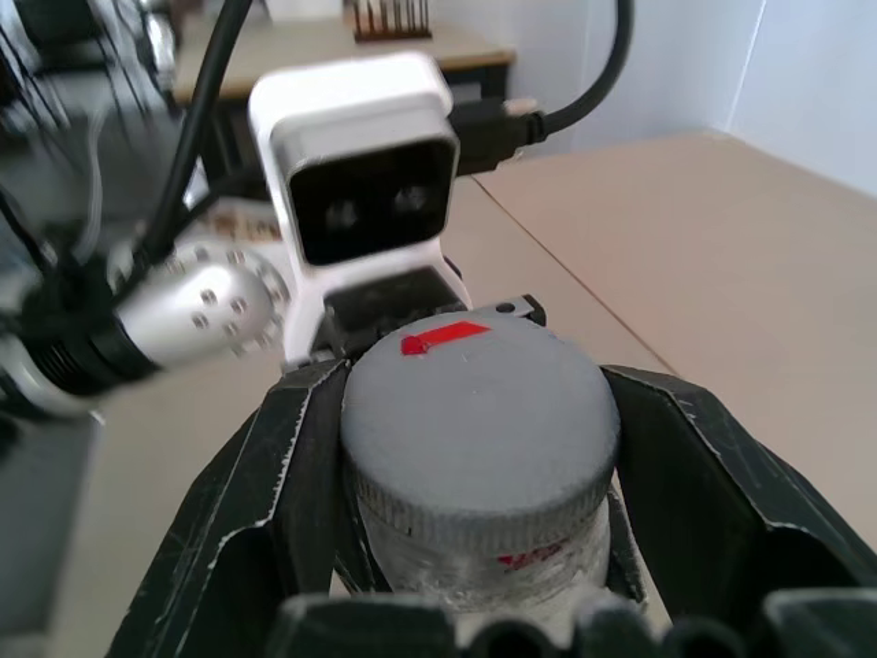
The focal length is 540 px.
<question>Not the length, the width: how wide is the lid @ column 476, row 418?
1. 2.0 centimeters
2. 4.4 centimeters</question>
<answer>2.</answer>
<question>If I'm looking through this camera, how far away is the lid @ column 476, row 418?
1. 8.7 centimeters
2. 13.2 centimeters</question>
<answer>1.</answer>
